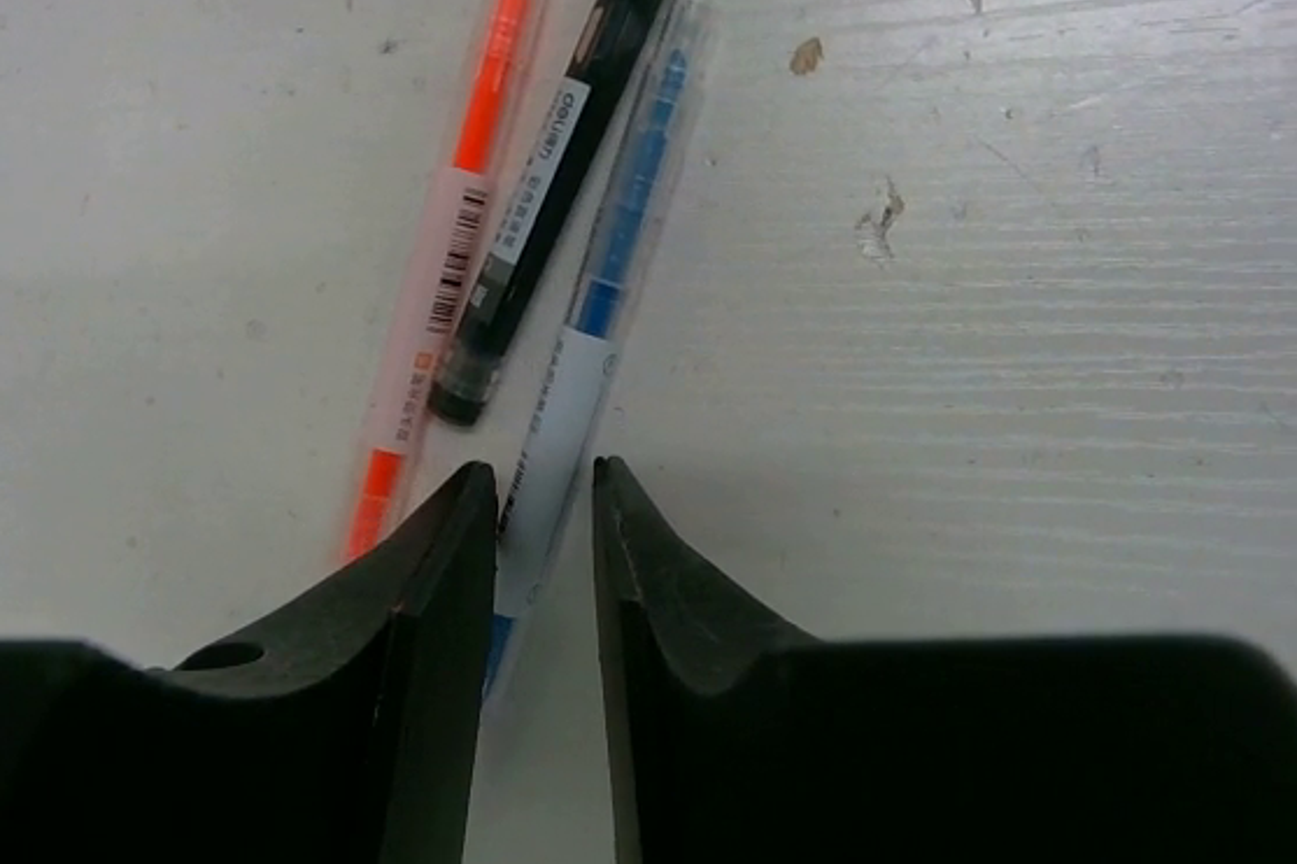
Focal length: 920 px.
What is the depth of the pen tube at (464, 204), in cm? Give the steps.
Real size ≈ 1.0 cm
Edges: (429, 194), (487, 211)
Size in the image = √((487 − 429)² + (211 − 194)²) = 60 px
Distance from the camera = focal length × real size / size in the image = 920 × 1.0 / 60 = 15.3 cm
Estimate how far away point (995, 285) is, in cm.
13.3
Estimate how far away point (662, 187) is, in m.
0.145
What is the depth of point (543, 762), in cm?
15.9
